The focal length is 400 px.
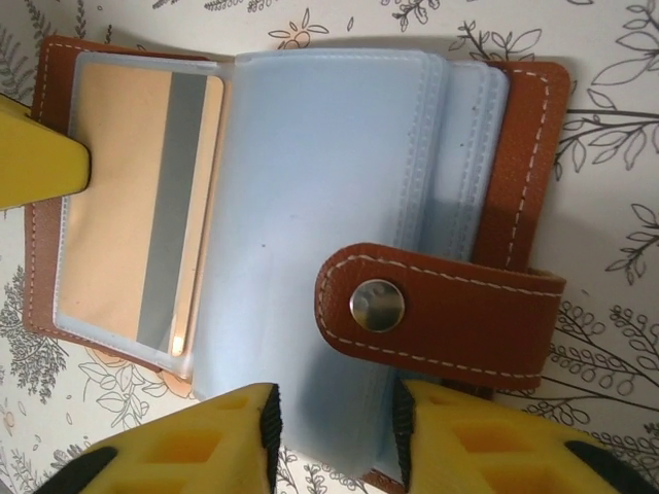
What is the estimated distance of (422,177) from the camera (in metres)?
0.084

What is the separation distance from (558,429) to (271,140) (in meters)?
0.083

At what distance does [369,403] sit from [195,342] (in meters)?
0.058

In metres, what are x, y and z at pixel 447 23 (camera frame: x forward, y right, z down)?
(0.092, 0.027, -0.052)

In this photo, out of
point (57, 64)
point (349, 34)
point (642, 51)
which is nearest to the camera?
point (642, 51)

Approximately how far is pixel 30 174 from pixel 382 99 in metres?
0.106

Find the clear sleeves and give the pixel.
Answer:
(309, 185)

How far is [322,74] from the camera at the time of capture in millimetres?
91

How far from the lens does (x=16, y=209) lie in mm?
188

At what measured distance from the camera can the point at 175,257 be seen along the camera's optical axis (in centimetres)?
12.3

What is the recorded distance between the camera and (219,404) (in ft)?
0.254

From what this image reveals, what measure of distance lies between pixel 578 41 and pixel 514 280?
52 millimetres

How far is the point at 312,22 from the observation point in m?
0.109

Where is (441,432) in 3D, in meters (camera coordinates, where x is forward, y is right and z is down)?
(0.066, 0.018, 0.031)

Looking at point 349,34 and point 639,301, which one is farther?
point 349,34

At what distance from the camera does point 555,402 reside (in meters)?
0.085

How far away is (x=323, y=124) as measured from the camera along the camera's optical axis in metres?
0.091
